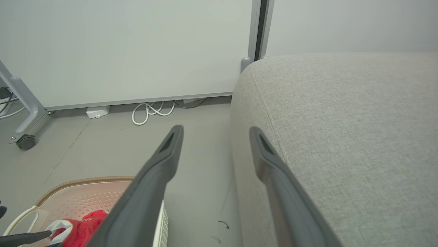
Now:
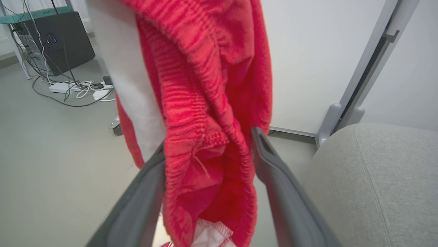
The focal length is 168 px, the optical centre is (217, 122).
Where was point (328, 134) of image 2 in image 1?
hidden
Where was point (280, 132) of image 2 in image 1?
[212, 98]
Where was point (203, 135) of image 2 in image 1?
moved
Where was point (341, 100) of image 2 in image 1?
[248, 53]
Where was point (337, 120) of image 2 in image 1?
hidden
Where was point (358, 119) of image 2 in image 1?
hidden
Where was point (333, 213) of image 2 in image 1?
[241, 139]
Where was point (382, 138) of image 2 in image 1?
[269, 64]
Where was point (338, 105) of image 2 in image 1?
[248, 58]
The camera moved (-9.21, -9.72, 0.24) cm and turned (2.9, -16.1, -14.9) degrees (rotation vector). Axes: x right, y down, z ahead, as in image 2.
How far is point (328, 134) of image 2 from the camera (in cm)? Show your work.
In image 1: hidden, so can't triangulate
Depth by eye ≈ 70.0 cm
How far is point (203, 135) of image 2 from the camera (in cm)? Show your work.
In image 1: it moved, so can't triangulate
Depth by eye ≈ 7.6 cm
